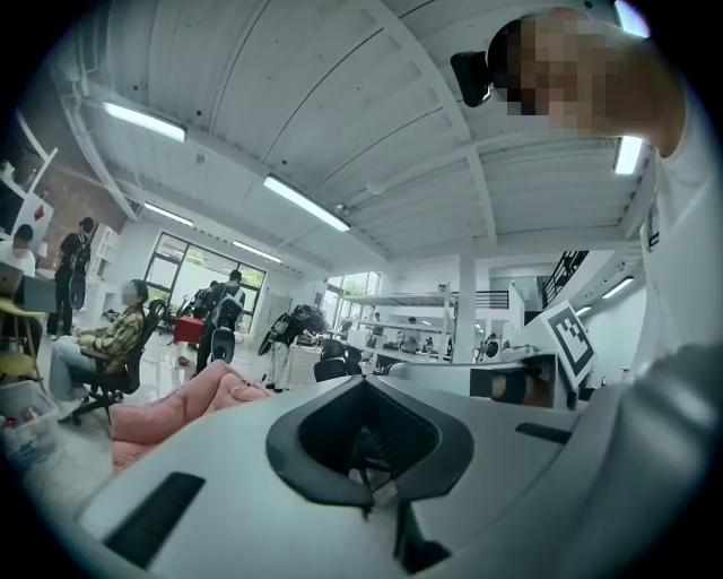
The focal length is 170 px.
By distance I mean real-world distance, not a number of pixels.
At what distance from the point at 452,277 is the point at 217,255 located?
7.742m

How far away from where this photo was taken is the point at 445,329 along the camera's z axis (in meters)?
1.869

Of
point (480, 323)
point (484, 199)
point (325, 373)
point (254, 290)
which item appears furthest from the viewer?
point (480, 323)

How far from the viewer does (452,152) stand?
1153 mm

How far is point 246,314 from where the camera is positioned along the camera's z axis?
196.73 inches

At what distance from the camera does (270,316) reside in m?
4.946

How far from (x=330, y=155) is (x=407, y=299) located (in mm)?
2172

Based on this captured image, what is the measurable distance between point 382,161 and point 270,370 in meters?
3.290

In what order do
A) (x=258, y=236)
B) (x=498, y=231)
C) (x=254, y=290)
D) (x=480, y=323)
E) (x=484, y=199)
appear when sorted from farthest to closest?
(x=480, y=323) → (x=254, y=290) → (x=258, y=236) → (x=498, y=231) → (x=484, y=199)

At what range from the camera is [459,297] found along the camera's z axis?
2.282 m

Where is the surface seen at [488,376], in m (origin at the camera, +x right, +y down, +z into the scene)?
(0.081, 0.054, 0.088)

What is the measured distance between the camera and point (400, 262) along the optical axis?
3.270 metres

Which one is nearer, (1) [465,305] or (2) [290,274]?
(1) [465,305]

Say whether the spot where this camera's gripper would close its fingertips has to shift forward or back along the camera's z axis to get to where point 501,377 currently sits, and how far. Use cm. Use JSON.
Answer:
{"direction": "back", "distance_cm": 2.6}

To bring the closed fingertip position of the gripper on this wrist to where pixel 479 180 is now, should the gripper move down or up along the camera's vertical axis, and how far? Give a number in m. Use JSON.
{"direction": "up", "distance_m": 1.128}

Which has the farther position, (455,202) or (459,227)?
(459,227)

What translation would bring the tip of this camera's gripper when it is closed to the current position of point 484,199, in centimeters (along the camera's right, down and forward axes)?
(130.1, -104.4, 135.9)

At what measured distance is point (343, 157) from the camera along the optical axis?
154.5 cm

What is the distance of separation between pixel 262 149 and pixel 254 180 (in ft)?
2.067

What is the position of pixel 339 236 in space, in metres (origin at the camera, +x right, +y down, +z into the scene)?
(-0.432, -1.069, 3.205)

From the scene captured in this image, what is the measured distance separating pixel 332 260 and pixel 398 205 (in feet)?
8.734

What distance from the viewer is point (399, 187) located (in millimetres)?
1829

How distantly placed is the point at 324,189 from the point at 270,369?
2.849m

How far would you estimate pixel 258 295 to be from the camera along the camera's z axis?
5289 millimetres

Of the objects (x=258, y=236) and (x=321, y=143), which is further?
(x=258, y=236)

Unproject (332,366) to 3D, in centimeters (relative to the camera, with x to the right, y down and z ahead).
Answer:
(-24.1, 62.3, 134.0)

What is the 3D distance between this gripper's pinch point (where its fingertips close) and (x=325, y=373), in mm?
1334
